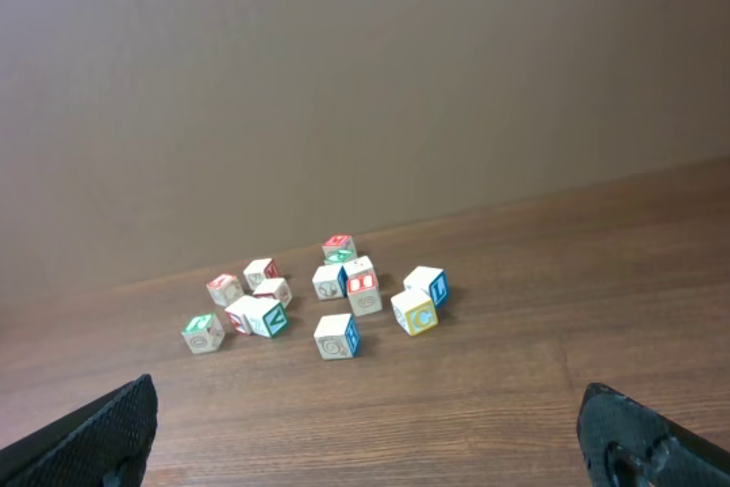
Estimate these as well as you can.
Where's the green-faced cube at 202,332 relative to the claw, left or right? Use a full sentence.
With respect to the fingers, the green-faced cube at 202,332 is located on the left.
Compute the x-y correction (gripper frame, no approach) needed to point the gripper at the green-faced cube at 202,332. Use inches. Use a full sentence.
The in-plane displacement from the gripper axis to the green-faced cube at 202,332 amounts to 7.1 in to the left and 8.3 in down.
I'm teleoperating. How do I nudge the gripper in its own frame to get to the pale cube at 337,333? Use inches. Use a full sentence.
In the gripper frame, the offset from the fingertips to the pale cube at 337,333 is 1.1 in to the left, 6.5 in down and 9.9 in forward.
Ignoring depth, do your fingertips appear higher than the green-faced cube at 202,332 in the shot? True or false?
False.
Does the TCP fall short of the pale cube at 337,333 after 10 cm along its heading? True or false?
true
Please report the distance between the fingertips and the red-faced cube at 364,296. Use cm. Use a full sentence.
From the end effector fingertips to the red-faced cube at 364,296 it is 35.5 cm.
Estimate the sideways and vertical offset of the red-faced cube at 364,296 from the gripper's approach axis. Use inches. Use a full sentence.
The in-plane displacement from the gripper axis to the red-faced cube at 364,296 amounts to 0.2 in to the left and 6.5 in down.
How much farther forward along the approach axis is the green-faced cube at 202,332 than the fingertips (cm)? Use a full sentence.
Along the gripper's pointing direction, the green-faced cube at 202,332 lies ahead of the fingertips by 31.4 cm.
